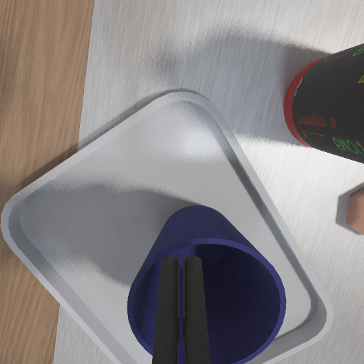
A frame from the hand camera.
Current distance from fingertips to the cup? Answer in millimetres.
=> 98
